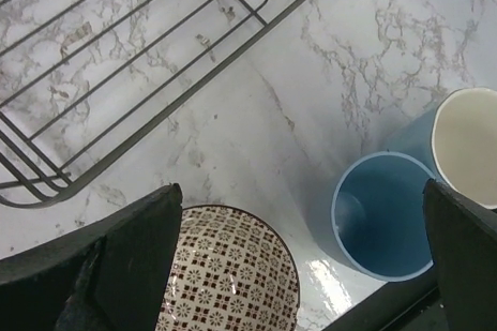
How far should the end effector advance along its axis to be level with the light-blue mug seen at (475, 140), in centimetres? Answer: Roughly 12.5 centimetres
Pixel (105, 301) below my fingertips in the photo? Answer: Yes
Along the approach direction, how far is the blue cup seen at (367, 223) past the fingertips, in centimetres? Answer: Roughly 8.8 centimetres
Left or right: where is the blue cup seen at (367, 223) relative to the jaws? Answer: Right
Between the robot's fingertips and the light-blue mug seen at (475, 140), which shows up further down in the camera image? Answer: The robot's fingertips
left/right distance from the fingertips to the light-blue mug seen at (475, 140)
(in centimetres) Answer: Right by 13.2 centimetres
